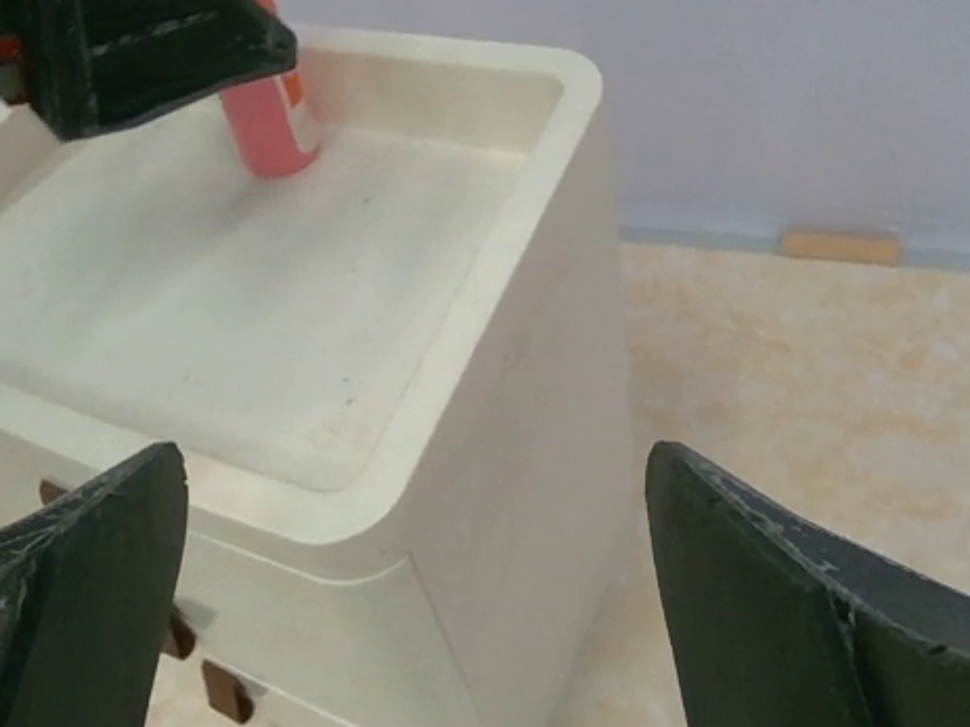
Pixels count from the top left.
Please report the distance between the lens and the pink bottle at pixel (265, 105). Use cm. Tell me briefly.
Somewhere near 35.0 cm.
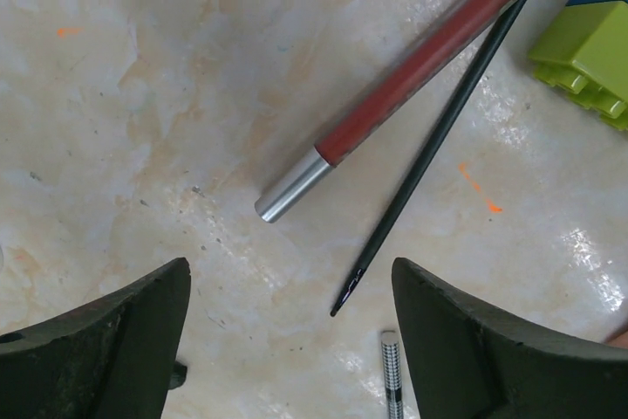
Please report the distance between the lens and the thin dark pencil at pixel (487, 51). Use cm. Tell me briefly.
Somewhere near 13.9 cm.
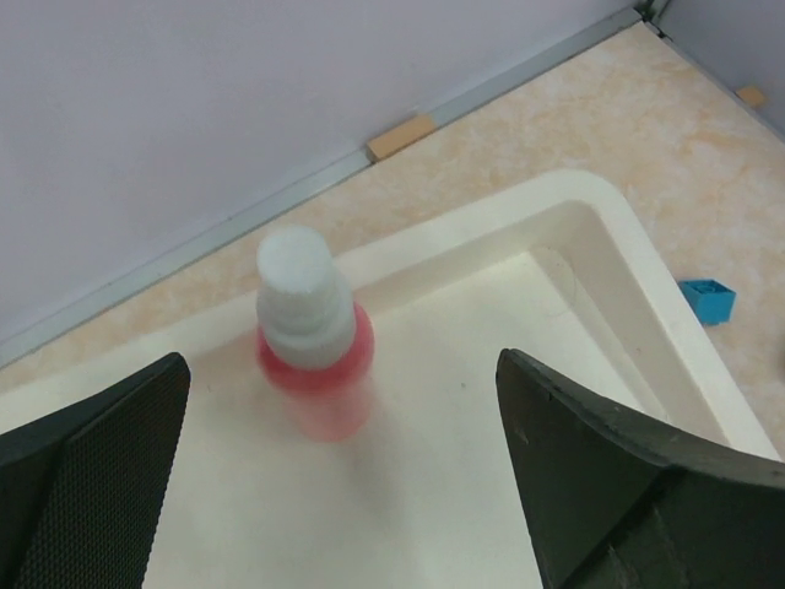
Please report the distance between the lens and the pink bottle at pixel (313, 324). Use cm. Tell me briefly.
Somewhere near 11.0 cm.
